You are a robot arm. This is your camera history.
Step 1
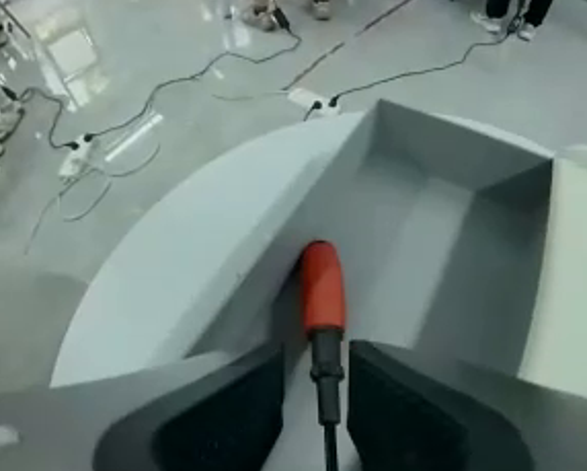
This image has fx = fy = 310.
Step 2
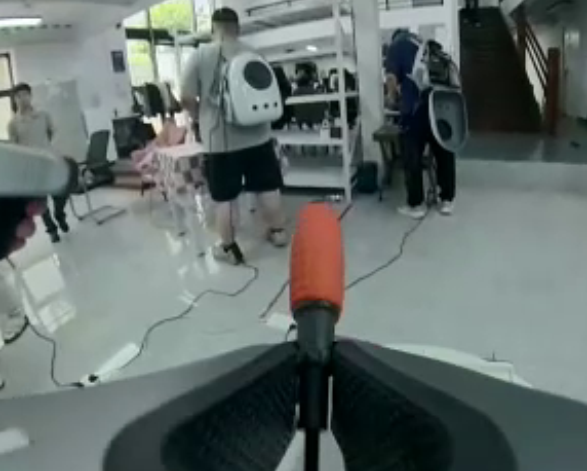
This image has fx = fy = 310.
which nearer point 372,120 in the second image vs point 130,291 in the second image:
Point 130,291 in the second image
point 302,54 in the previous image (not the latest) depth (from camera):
145 cm
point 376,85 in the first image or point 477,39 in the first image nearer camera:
Point 376,85 in the first image
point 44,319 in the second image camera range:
177 cm
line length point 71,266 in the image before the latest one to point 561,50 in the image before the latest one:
306 cm
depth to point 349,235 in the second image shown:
237 cm
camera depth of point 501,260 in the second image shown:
179 cm
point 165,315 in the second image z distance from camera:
176 cm
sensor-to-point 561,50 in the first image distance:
152 cm
